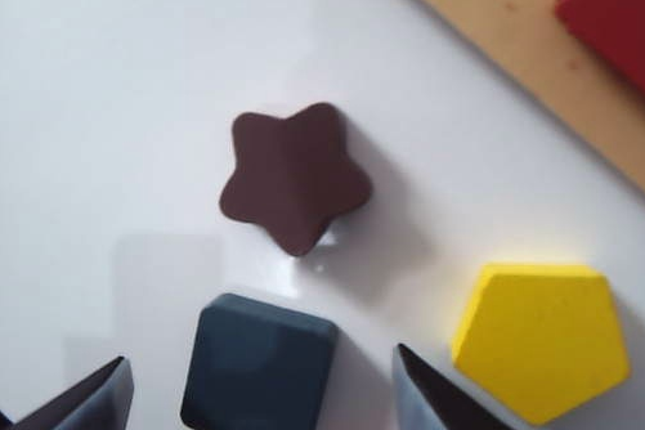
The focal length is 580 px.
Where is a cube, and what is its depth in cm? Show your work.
Position in the image: (261, 373)
Opposite edges: (190, 357), (324, 394)
Size in the image = sqrt((324 - 190)^2 + (394 - 357)^2) = 139 px
Real size ≈ 3.4 cm
Depth = focal length * real size / size in the image = 580 * 3.4 / 139 = 14.2 cm
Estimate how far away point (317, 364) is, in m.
0.137
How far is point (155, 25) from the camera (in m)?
0.141
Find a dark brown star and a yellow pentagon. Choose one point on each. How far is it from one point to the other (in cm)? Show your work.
Dark brown star: pixel (296, 174), depth ≈ 13.0 cm
Yellow pentagon: pixel (540, 336), depth ≈ 12.5 cm
Difference across the image ≈ 6.3 cm
Depth difference = 13.0 - 12.5 = 0.5 cm
Distance = sqrt(difference across the image^2 + depth difference^2) = sqrt(6.3^2 + 0.5^2) = 6.3 cm
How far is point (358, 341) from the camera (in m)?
0.148
